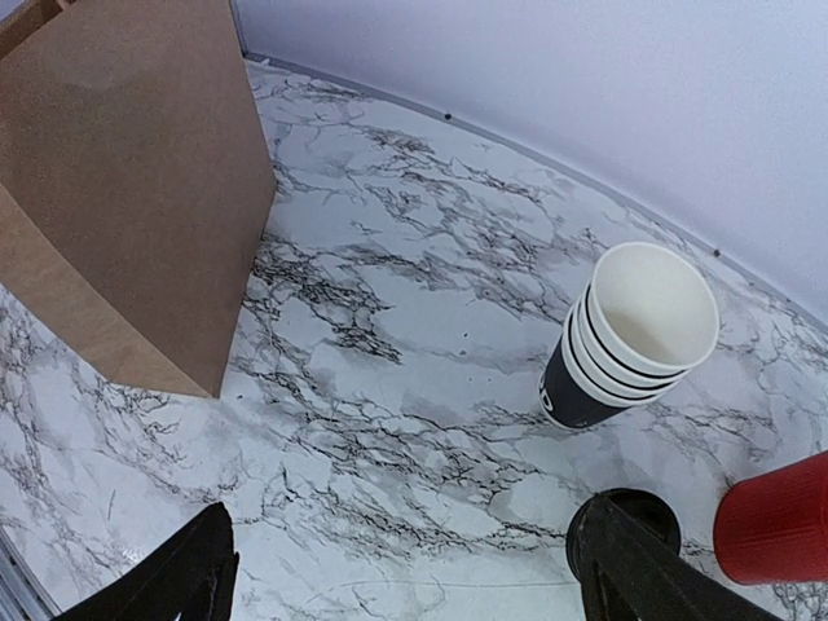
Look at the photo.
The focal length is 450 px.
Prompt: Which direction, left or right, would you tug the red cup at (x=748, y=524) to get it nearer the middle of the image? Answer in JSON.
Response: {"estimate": "left"}

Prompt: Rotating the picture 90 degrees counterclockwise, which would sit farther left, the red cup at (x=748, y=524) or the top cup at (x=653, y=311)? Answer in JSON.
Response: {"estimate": "the top cup"}

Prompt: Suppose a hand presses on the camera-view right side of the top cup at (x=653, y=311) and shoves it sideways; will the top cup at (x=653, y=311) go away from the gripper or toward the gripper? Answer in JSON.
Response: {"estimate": "toward the gripper"}

